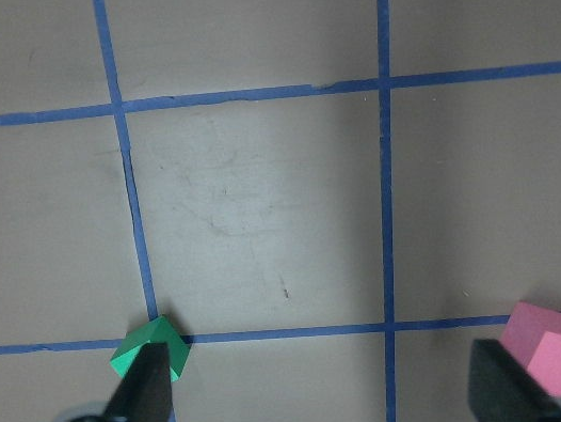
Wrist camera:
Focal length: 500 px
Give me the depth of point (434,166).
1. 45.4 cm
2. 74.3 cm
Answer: 1
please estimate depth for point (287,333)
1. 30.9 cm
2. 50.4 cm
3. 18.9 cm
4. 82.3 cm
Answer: 2
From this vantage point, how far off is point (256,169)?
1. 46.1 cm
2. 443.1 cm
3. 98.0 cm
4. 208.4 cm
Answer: 1
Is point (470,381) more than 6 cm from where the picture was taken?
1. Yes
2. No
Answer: 1
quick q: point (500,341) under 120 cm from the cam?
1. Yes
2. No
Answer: 1
